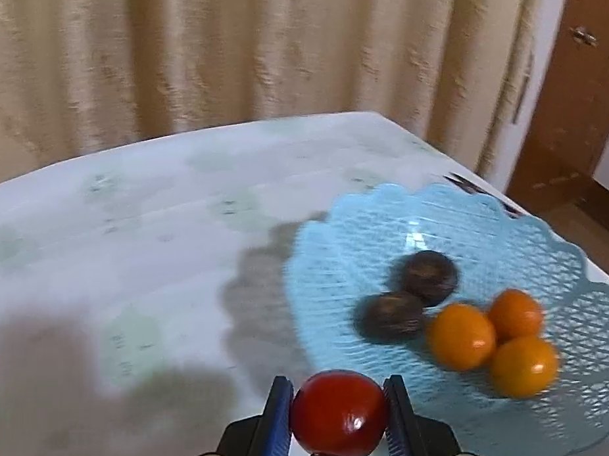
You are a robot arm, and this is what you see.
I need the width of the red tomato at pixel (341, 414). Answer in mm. About 30 millimeters
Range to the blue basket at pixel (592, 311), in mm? About 239 millimeters
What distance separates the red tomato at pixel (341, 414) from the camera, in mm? About 113 millimeters
